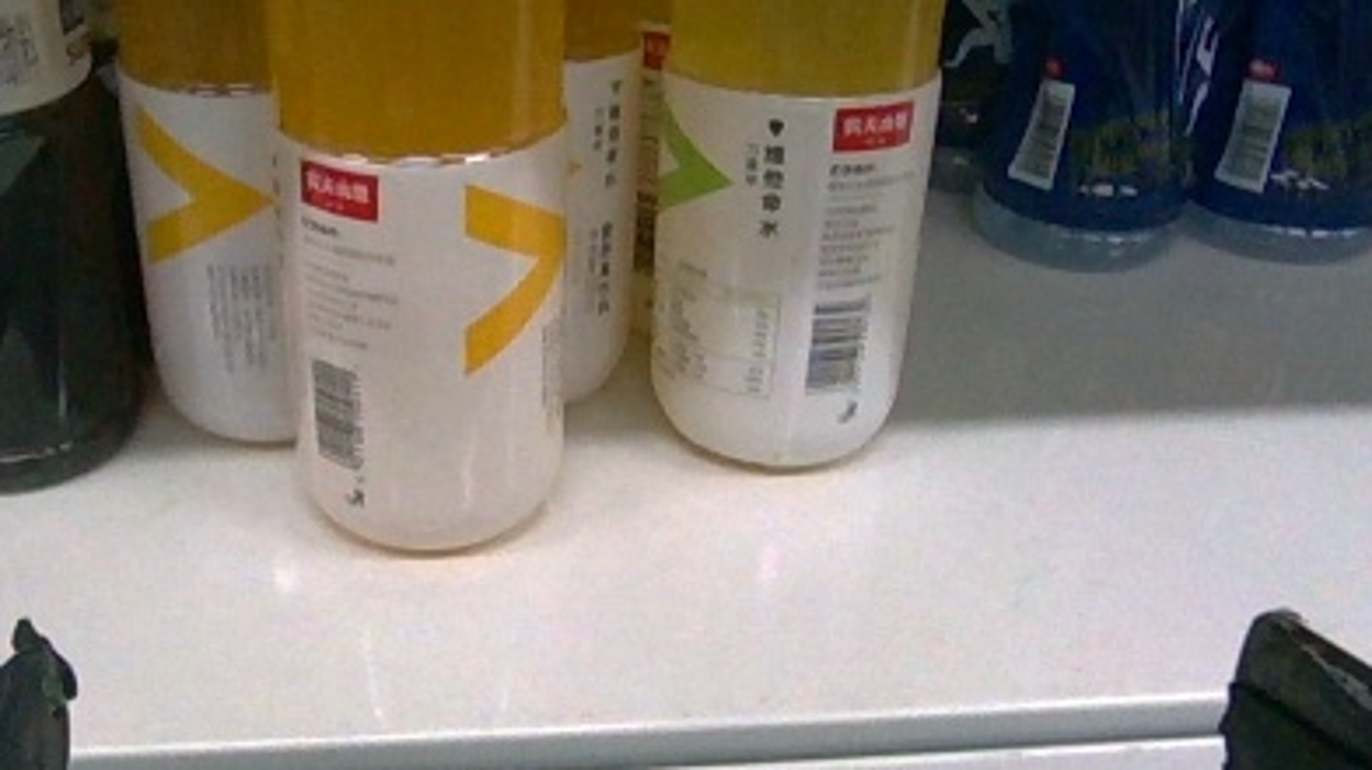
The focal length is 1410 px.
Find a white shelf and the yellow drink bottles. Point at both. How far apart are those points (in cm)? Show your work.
White shelf: pixel (764, 719), depth ~ 29.0 cm
Yellow drink bottles: pixel (418, 127), depth ~ 28.0 cm
Offset in the image plane ~ 14.0 cm
Depth offset = 29.0 - 28.0 = 1.0 cm
Straight-line distance = sqrt(offset in the image plane**2 + depth offset**2) = sqrt(14.0**2 + 1.0**2) = 14.0 cm
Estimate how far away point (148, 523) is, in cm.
34.3
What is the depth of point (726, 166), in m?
0.33
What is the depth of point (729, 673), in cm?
30.1
